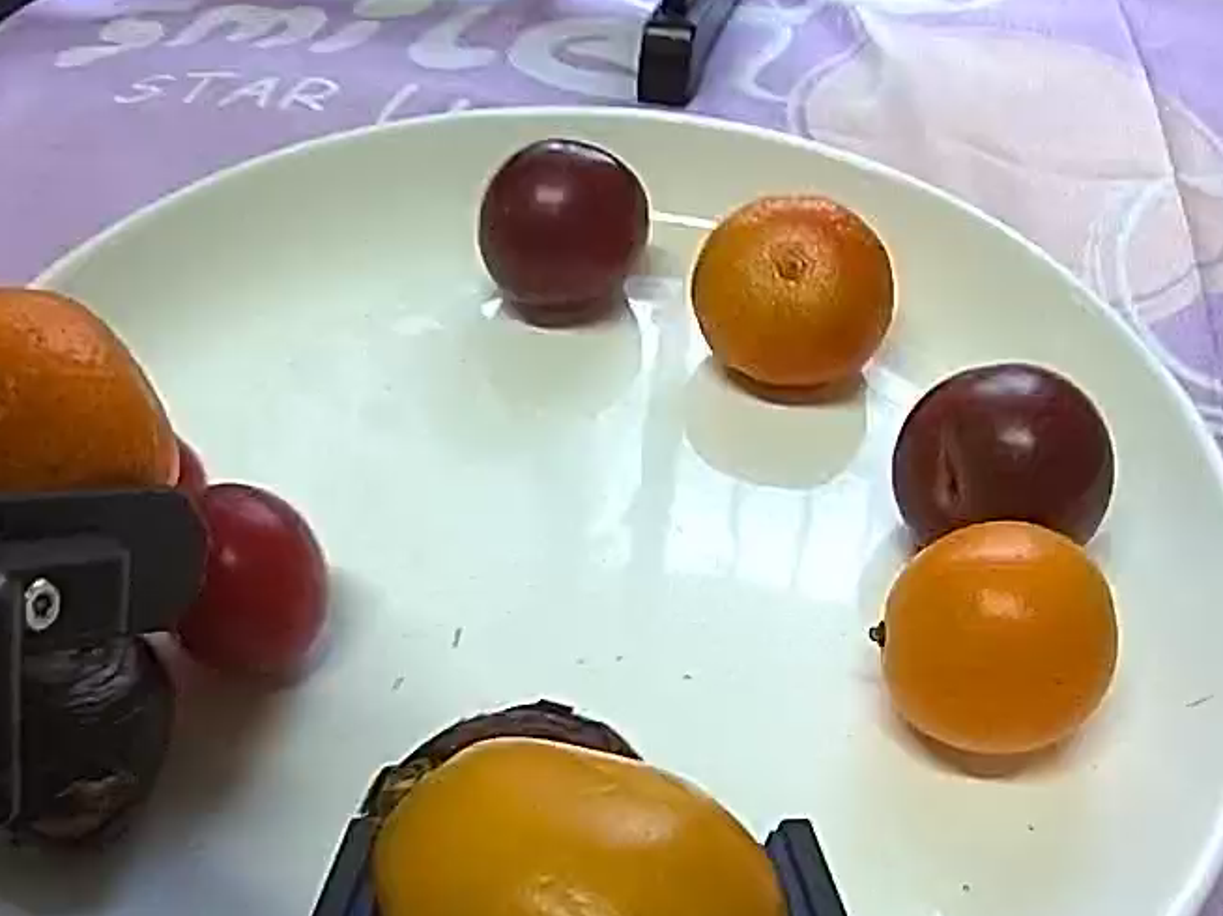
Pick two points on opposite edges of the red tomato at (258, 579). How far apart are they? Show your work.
Actual size ~ 2.9 cm
Edges: (242, 671), (273, 496)
Size in the image = sqrt((273 - 242)**2 + (671 - 496)**2) = 178 px
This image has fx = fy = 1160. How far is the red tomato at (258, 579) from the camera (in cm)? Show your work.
Distance from the camera = focal length * actual size / size in the image = 1160 * 2.9 / 178 = 18.9 cm
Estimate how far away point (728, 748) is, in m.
0.189
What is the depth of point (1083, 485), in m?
0.188
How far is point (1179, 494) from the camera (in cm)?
19.7
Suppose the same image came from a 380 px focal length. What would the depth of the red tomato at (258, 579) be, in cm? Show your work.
Distance from the camera = focal length * actual size / size in the image = 380 * 2.9 / 178 = 6.2 cm
